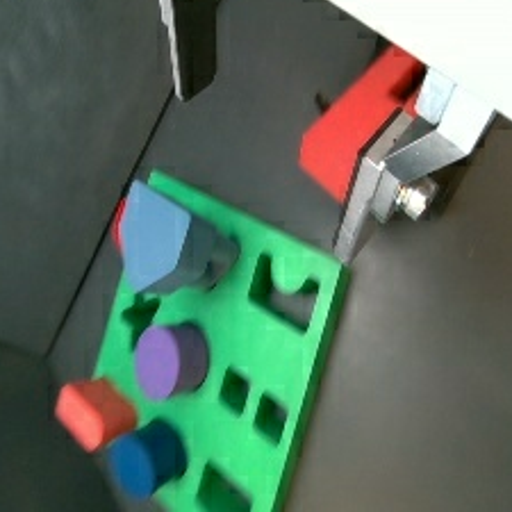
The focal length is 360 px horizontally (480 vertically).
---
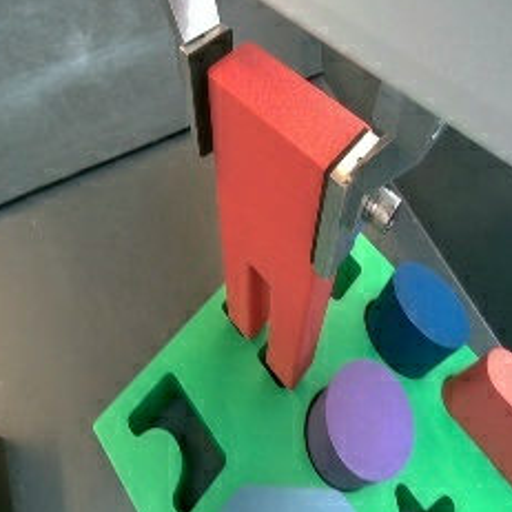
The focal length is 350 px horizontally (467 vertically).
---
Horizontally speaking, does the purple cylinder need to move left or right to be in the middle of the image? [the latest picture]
Left.

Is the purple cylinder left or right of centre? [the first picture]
Left.

